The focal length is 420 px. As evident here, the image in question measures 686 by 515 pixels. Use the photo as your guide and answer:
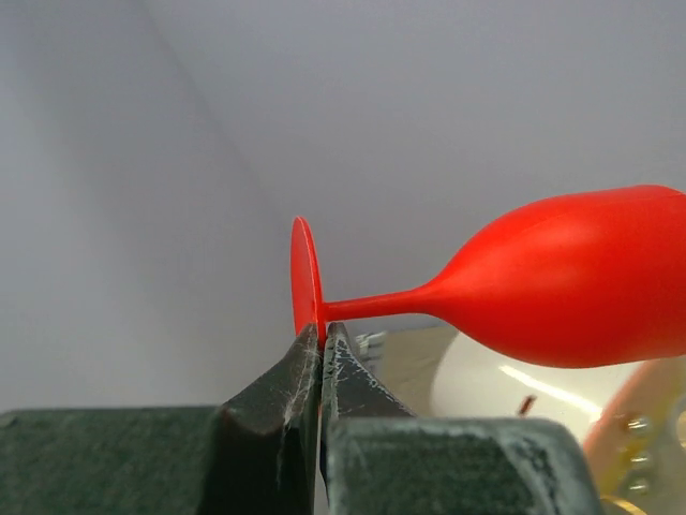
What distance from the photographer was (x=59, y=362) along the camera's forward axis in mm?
322

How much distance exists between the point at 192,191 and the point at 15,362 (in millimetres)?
259

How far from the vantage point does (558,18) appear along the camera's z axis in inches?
17.84

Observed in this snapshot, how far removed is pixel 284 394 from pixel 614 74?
1.871 feet

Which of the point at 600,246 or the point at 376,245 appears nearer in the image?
the point at 600,246

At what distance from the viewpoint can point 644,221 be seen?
16.3 centimetres

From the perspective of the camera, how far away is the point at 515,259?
16.6 centimetres

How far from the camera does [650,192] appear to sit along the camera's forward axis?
178 mm

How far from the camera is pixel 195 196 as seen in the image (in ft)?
1.644

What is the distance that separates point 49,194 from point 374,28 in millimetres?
378

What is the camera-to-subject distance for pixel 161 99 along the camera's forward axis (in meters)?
0.482

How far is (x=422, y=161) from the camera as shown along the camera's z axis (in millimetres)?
589

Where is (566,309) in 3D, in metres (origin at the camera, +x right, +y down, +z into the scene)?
(0.084, 0.019, 0.160)

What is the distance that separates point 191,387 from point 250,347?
0.373ft

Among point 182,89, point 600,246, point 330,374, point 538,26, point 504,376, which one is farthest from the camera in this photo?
point 182,89

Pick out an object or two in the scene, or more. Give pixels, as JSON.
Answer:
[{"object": "red wine glass", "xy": [568, 283]}]

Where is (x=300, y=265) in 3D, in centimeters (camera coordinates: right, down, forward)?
(-1.9, 0.2, 16.6)

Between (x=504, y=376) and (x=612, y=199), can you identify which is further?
(x=504, y=376)
